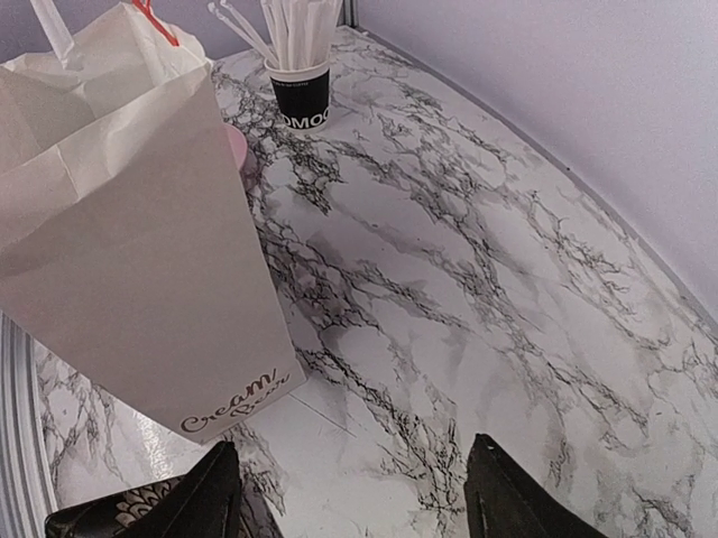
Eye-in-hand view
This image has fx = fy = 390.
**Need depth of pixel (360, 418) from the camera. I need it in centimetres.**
Approximately 30.0cm.

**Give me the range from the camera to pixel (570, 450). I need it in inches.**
Approximately 10.6in.

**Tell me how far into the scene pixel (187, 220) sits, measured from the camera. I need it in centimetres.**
Approximately 13.9cm.

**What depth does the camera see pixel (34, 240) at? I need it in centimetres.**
Approximately 9.8cm.

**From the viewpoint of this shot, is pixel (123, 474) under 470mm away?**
Yes.

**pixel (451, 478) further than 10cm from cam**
Yes.

